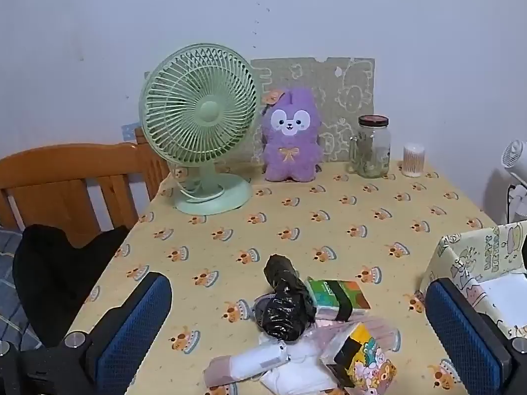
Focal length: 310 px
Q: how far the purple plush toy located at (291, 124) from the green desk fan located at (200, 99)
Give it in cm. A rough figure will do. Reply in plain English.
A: ~27 cm
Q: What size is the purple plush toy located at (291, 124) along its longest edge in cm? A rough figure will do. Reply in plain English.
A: Estimated 22 cm.
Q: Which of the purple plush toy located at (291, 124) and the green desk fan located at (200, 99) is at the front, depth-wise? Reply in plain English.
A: Going with the green desk fan.
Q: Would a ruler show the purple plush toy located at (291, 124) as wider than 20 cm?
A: no
